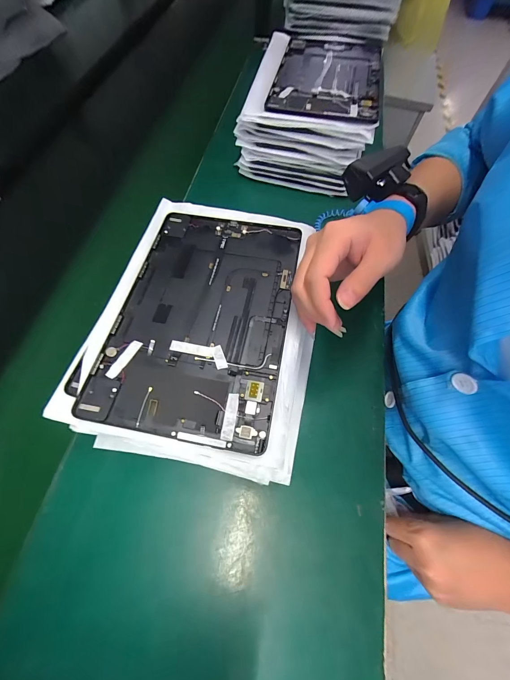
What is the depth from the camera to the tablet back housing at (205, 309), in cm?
29.3
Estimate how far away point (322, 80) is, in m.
0.476
